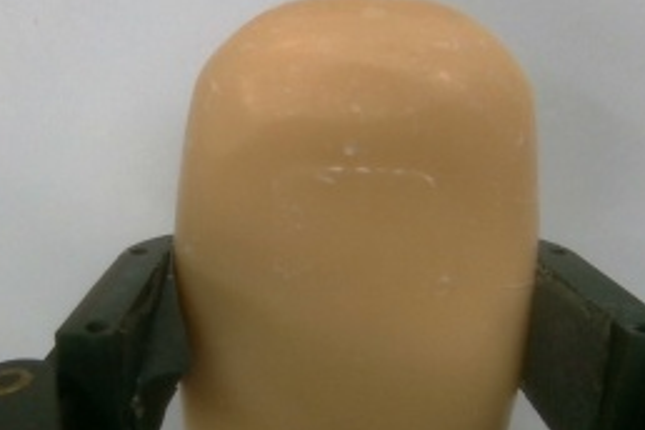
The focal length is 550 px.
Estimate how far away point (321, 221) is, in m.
0.076
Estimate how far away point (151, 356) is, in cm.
7.5
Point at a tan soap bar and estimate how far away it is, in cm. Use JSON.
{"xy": [358, 213], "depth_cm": 7.6}
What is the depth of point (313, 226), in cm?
7.6
